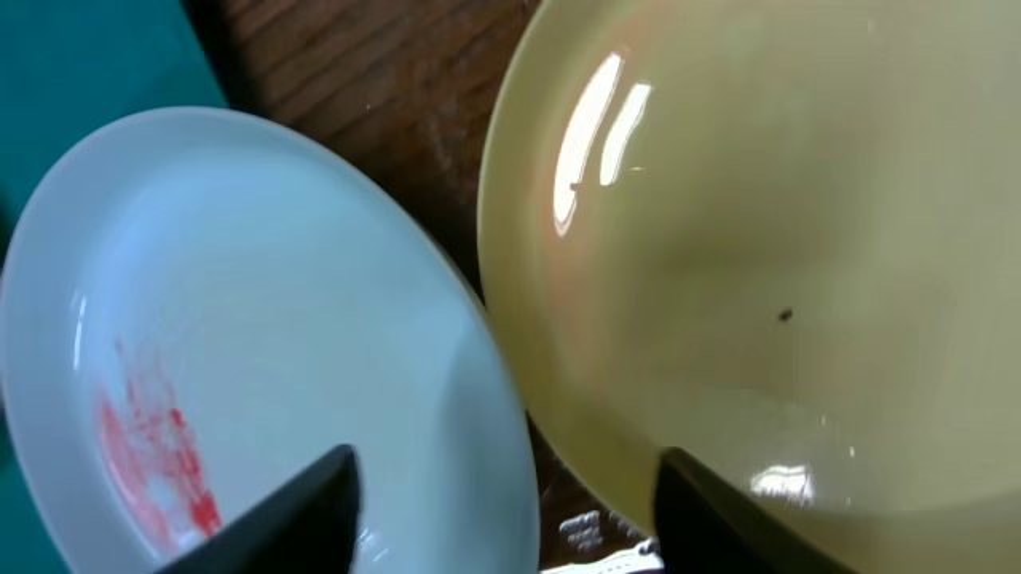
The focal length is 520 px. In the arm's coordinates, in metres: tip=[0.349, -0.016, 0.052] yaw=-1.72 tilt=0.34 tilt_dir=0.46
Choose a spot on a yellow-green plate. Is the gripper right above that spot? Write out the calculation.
Yellow-green plate: pixel (766, 239)
Going straight down, the gripper lands at: (537, 395)
Gap right in the picture ≈ 0.057 m
Gap up in the picture ≈ 0.041 m
Picture right, in the arm's axes = (cos(yaw), sin(yaw)) = (cos(-1.72), sin(-1.72)) = (-0.149, -0.989)
Picture up, in the arm's axes = (-sin(yaw), cos(yaw)) = (0.989, -0.149)
Move = gap right × picture right + gap up × picture up = 0.057 × (-0.149, -0.989) + 0.041 × (0.989, -0.149) = (0.032, -0.062) m
New position = tip + move = (0.349, -0.016) + (0.032, -0.062) = (0.381, -0.078) m
Length of the move = √(0.032² + (-0.062)²) = 0.070 m
Lined up (within 0.02 m)? 0.070 ≥ 0.02, so no
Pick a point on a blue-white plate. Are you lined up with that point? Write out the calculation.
Blue-white plate: pixel (241, 351)
Going straight down, the gripper lands at: (537, 395)
Gap right in the picture ≈ -0.095 m
Gap up in the picture ≈ 0.003 m
Picture right, in the arm's axes = (cos(yaw), sin(yaw)) = (cos(-1.72), sin(-1.72)) = (-0.149, -0.989)
Picture up, in the arm's axes = (-sin(yaw), cos(yaw)) = (0.989, -0.149)
Move = gap right × picture right + gap up × picture up = -0.095 × (-0.149, -0.989) + 0.003 × (0.989, -0.149) = (0.017, 0.094) m
New position = tip + move = (0.349, -0.016) + (0.017, 0.094) = (0.366, 0.078) m
Length of the move = √(0.017² + 0.094²) = 0.096 m
Lined up (within 0.02 m)? 0.096 ≥ 0.02, so no
